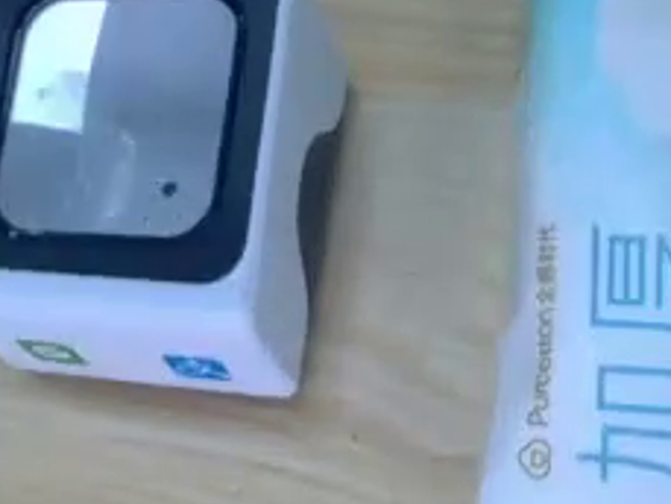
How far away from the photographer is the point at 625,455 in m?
0.203

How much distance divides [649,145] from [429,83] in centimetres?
11.5

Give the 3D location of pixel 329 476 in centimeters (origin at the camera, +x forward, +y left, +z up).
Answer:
(27.8, 0.2, -6.6)

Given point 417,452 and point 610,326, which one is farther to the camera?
point 417,452

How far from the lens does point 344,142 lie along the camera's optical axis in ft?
1.050

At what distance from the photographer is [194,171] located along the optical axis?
10.01 inches

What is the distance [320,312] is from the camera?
0.978ft

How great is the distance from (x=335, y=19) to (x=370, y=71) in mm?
26

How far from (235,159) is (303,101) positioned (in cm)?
3.5

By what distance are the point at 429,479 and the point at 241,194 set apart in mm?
98

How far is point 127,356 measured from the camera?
271 millimetres

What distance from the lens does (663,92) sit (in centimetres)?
22.5

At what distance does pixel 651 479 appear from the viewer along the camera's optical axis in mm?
200

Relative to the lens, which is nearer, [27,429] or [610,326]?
[610,326]

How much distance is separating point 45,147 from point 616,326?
15.8cm

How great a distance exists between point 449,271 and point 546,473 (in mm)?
101

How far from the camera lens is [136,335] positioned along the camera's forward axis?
256 mm

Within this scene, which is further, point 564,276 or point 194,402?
point 194,402

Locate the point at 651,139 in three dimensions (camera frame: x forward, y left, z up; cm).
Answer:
(22.1, -7.2, 2.5)

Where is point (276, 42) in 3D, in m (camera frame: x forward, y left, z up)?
(0.258, 0.016, 0.056)

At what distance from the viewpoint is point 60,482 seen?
11.33 inches
